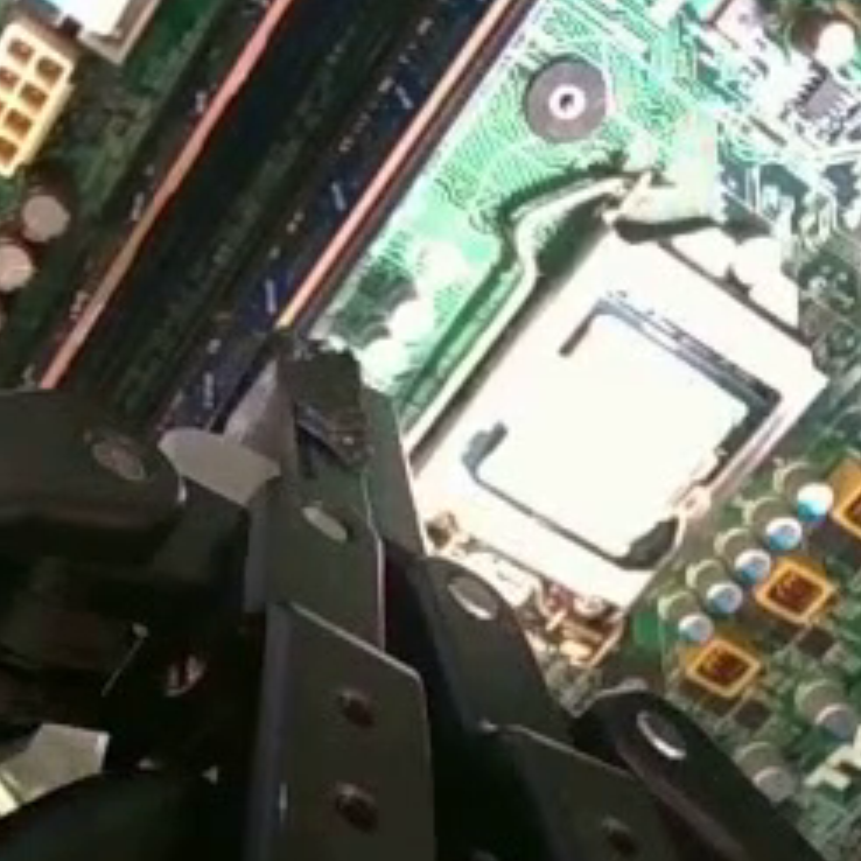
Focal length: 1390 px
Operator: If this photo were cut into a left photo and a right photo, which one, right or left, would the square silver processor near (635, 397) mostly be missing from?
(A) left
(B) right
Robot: (A) left
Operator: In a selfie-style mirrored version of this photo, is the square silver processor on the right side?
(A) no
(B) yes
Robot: (A) no
